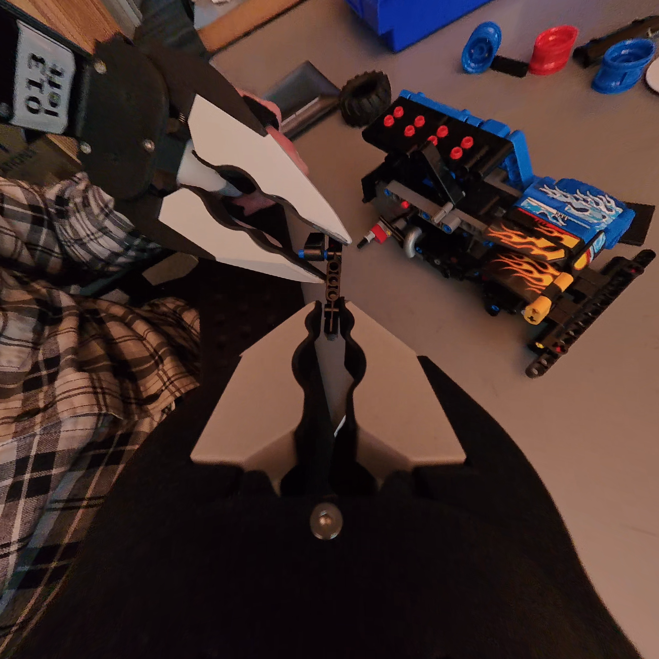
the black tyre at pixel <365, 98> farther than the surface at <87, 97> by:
5.5 inches
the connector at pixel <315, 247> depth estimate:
5.6 inches
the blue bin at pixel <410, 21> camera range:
12.3 inches
